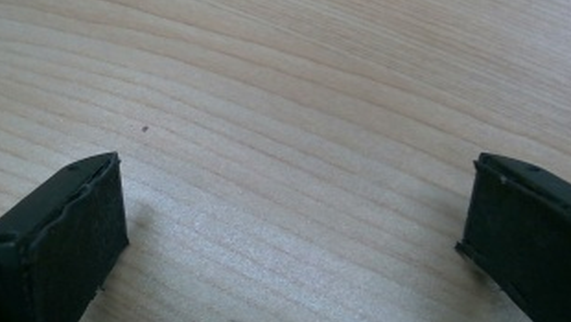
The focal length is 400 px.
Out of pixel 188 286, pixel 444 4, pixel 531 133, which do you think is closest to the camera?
pixel 188 286

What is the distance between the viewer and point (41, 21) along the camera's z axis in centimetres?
13.0

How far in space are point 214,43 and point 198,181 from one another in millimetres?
49

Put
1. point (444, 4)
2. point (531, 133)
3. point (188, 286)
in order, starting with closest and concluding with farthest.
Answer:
point (188, 286) → point (531, 133) → point (444, 4)

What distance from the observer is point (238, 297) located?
98 millimetres

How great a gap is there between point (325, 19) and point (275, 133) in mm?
48

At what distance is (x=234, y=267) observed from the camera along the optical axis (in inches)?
3.97

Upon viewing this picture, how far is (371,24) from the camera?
137 mm

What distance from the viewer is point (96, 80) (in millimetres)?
121

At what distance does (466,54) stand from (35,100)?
0.452 ft

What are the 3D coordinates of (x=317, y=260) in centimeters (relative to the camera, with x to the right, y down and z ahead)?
(0.8, 2.5, 10.3)

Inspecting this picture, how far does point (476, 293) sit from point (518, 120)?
2.16 inches

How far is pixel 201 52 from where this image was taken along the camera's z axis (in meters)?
0.13

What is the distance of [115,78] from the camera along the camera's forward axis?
0.401 ft

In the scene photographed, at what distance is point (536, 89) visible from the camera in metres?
0.13

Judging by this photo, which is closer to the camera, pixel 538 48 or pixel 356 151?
pixel 356 151

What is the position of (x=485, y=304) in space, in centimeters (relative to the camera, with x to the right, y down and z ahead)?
(4.8, 3.5, 10.2)

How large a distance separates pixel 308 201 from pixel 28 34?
0.11 metres

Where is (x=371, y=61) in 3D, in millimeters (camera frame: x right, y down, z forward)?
(27, -32, 130)

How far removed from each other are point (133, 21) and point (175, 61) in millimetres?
24

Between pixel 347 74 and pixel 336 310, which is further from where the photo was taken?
pixel 347 74

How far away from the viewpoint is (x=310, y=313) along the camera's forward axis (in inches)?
3.85
